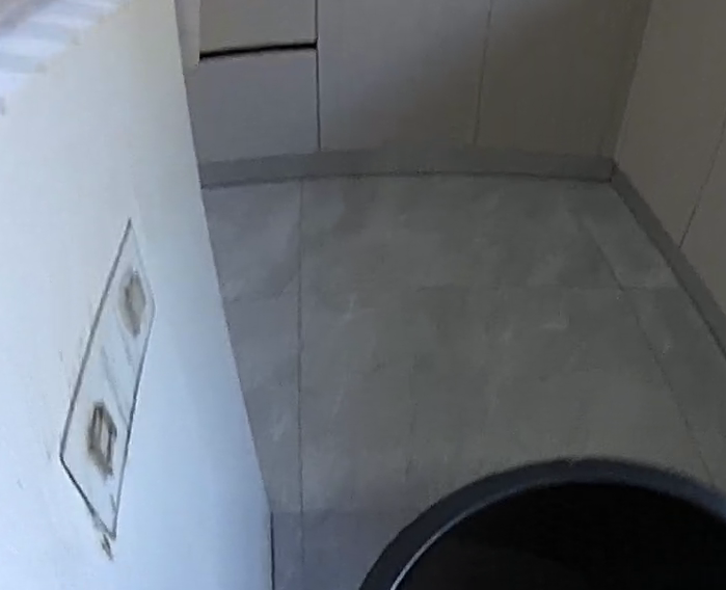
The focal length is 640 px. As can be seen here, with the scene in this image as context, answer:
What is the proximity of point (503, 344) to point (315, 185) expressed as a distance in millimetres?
777

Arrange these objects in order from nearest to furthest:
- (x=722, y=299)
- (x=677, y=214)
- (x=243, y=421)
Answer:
(x=243, y=421), (x=722, y=299), (x=677, y=214)

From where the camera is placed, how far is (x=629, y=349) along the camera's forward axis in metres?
1.303

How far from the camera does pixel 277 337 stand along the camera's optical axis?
4.324 ft

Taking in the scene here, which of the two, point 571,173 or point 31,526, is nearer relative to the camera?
point 31,526

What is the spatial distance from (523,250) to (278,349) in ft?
2.202

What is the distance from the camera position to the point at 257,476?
867 millimetres

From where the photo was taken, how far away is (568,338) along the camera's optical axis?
52.02 inches

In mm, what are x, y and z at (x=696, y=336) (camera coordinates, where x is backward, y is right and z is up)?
(-1343, 773, -59)

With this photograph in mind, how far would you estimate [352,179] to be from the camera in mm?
1832

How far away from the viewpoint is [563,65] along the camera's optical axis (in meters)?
1.624

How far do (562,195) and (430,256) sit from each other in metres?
0.529

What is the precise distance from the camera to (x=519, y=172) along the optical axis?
184.9 centimetres

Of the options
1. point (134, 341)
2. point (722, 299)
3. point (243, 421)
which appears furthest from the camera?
point (722, 299)

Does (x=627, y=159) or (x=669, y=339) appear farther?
(x=627, y=159)

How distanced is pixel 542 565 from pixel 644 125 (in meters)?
1.577

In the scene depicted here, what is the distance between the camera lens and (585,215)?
5.639ft

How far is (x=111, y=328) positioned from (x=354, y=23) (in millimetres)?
1399

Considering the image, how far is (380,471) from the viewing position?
106.0 centimetres

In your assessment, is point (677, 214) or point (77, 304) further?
point (677, 214)

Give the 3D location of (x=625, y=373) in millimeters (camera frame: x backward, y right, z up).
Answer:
(-1245, 548, -145)

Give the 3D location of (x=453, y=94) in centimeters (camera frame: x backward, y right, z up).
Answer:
(-168.0, 23.2, 56.3)

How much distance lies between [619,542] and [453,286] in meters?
1.161
